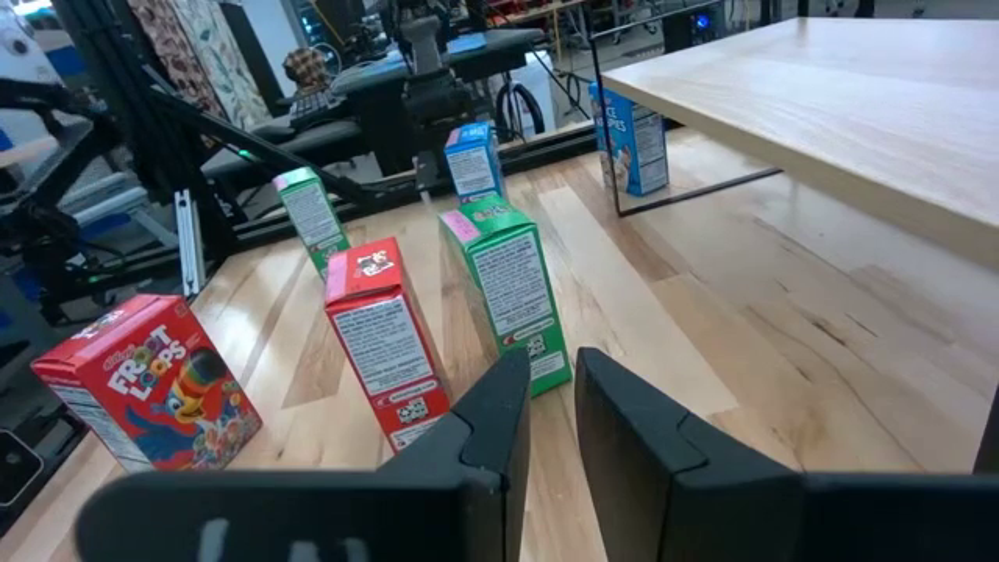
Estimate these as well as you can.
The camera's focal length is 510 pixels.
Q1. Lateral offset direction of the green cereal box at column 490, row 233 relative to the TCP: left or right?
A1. left

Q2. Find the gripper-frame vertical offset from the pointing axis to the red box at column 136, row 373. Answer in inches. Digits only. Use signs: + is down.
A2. 3.9

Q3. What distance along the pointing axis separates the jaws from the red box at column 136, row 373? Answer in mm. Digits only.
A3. 167

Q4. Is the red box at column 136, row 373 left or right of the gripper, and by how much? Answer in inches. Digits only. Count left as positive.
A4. 9.2

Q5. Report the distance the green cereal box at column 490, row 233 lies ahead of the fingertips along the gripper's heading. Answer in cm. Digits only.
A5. 18.4

